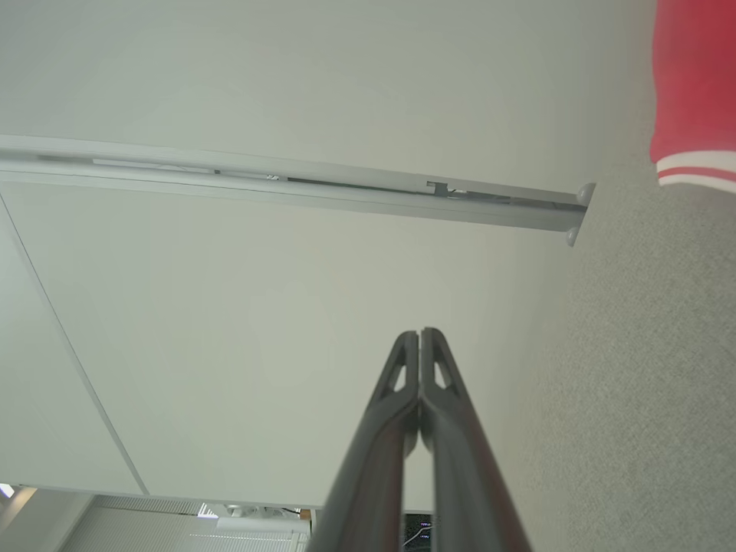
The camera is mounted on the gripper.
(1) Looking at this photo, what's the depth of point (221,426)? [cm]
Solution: Roughly 102.5 cm.
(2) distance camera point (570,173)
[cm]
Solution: Roughly 59.7 cm.
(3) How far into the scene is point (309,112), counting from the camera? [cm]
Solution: Roughly 61.8 cm.
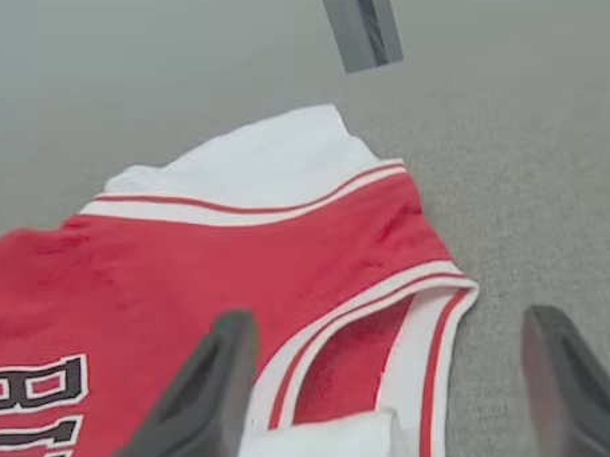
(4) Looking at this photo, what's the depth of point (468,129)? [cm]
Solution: Roughly 31.6 cm.
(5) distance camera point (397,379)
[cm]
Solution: Roughly 20.1 cm.
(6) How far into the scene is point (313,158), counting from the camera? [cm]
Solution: Roughly 32.5 cm.
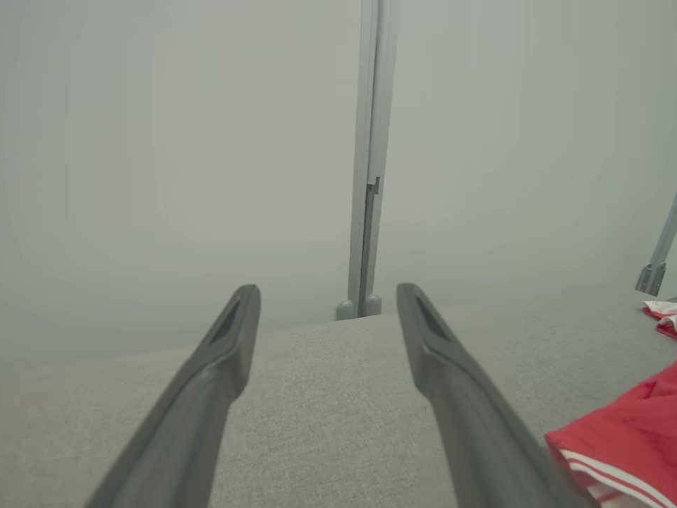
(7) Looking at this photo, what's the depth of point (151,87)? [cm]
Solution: Roughly 51.2 cm.
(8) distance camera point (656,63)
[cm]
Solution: Roughly 81.8 cm.
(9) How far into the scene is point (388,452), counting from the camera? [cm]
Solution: Roughly 24.1 cm.
